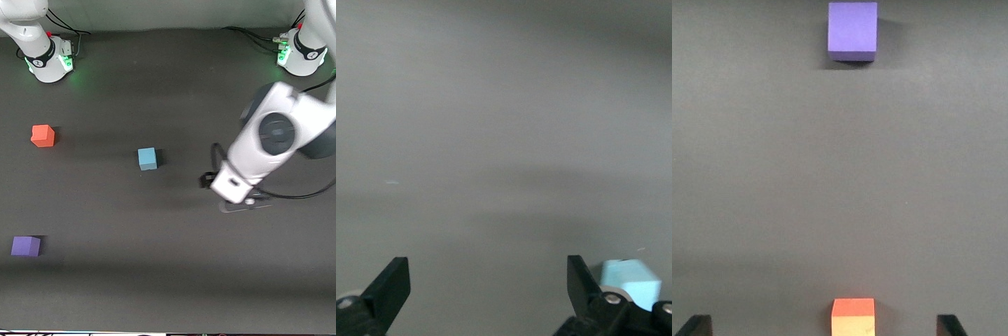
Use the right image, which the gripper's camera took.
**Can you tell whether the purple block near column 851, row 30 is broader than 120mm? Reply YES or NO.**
NO.

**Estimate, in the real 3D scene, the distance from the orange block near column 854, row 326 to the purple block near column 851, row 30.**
~397mm.

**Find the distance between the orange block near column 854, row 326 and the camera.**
~534mm.

